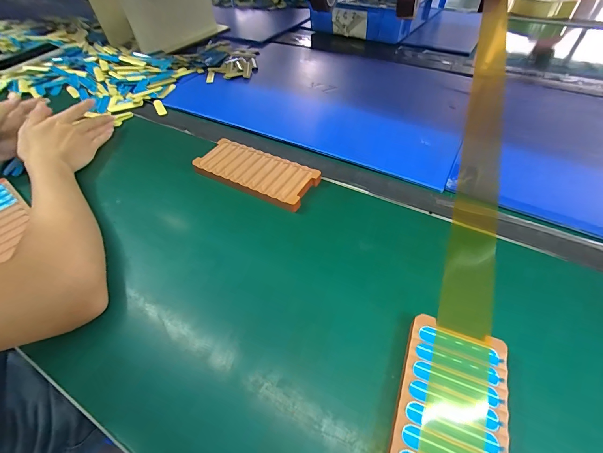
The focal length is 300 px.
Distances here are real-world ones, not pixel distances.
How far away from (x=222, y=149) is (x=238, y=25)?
862 mm

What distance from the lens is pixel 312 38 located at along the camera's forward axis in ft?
2.766

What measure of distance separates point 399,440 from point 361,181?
0.979 feet

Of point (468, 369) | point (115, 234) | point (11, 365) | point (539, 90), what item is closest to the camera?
point (468, 369)

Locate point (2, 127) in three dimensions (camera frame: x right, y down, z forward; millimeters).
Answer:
(-454, -151, 459)

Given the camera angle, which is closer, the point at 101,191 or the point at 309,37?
the point at 101,191

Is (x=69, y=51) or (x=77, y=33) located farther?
(x=77, y=33)

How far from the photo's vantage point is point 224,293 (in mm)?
316

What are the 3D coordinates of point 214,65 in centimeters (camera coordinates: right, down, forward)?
(-20.5, -38.1, 71.4)

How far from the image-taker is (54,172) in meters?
0.403

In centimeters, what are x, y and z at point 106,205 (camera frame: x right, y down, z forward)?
(-26.4, -2.9, 41.0)

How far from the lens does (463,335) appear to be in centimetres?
26.1

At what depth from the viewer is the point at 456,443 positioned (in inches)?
8.40

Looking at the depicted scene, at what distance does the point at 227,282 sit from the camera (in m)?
0.326

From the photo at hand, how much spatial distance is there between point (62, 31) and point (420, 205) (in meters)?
1.200

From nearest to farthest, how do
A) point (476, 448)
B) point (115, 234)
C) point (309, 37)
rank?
point (476, 448) < point (115, 234) < point (309, 37)

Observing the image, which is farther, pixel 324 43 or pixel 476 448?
pixel 324 43

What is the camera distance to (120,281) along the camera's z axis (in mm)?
329

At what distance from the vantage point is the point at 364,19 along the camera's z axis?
78.1 cm

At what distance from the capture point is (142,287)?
12.49 inches

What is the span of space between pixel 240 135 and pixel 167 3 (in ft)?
1.807

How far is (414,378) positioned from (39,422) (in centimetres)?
52.7

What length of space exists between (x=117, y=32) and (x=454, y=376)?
3.503 ft
